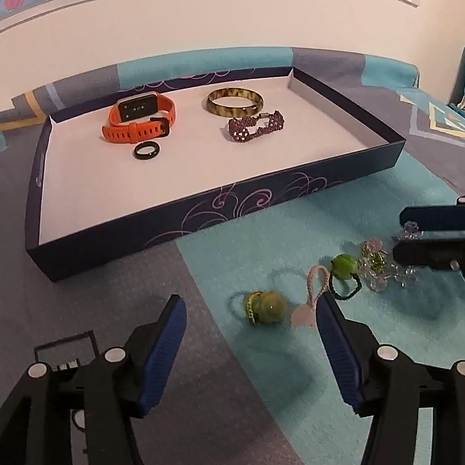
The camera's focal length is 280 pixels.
**Question:** Determine whether the green bead charm at 268,306 is narrower than 2 inches. Return a boolean.
**Answer:** True

**Question:** Compute the depth of the green bead charm at 268,306 in camera coordinates. Use inches. Roughly is fine.
**Answer:** 5 inches.

